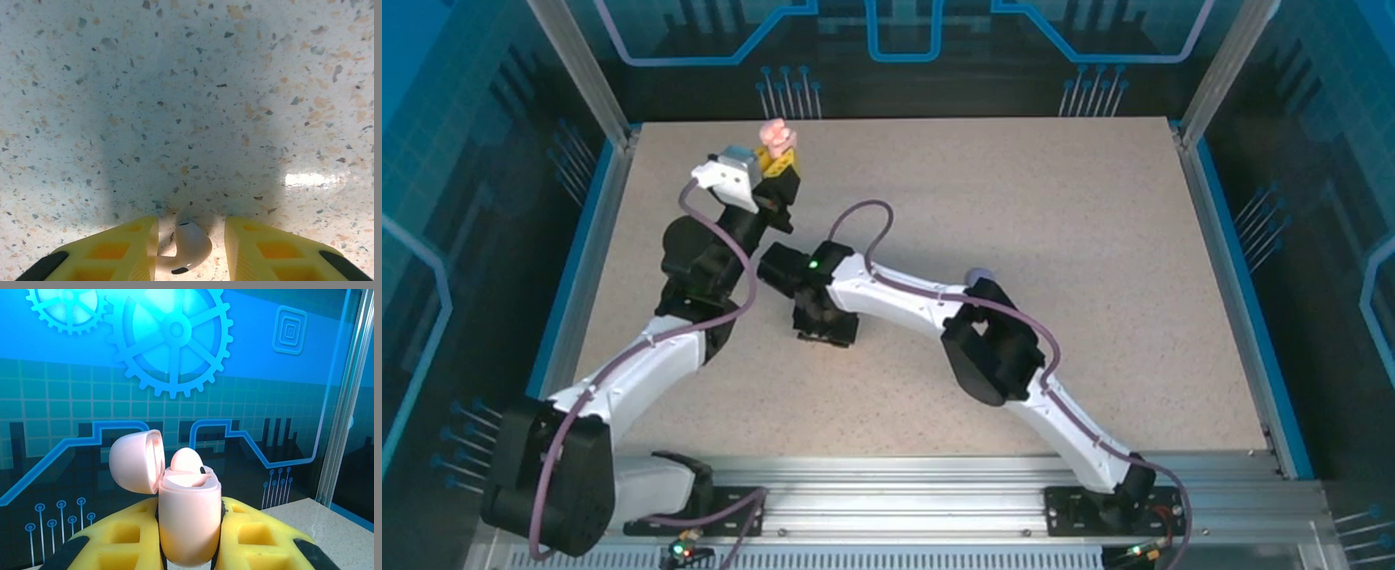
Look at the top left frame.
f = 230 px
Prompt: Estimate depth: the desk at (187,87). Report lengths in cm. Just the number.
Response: 8

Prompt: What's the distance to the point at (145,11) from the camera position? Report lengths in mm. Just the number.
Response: 69

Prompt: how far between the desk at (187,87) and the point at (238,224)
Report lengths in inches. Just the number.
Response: 2

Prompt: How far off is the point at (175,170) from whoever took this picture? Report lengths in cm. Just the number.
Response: 9

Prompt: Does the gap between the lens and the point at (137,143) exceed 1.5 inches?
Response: Yes

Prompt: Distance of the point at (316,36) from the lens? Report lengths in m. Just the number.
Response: 0.07

